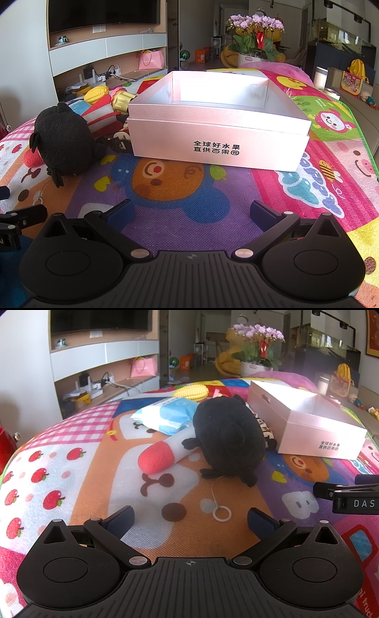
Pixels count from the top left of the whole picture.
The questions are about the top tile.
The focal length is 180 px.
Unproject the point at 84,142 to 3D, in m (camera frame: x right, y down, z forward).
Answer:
(-0.118, -0.020, 0.168)

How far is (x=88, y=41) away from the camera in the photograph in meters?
0.982

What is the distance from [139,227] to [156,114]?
4.31 inches

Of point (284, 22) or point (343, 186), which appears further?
point (284, 22)

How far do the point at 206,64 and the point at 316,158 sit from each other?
12.774 feet

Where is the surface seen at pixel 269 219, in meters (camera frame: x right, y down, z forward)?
(0.047, 0.037, 0.097)

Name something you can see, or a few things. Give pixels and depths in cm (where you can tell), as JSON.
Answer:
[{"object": "corn", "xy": [96, 94], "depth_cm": 26.8}, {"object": "TV", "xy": [102, 14]}, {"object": "black plush", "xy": [62, 145], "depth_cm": 14.7}]

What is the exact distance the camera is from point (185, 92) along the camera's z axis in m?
0.333

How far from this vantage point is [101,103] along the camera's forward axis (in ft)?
0.766

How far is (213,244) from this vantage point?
0.126 metres

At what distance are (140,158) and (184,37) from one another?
3.805 m

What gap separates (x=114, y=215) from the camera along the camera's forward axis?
9.4 cm

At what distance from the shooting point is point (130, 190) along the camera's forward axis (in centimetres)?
16.9

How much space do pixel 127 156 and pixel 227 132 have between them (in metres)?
0.123

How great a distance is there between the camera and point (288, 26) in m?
3.349

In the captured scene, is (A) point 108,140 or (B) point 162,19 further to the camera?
(B) point 162,19

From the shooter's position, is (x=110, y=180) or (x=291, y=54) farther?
(x=291, y=54)

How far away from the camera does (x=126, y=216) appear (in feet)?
0.351
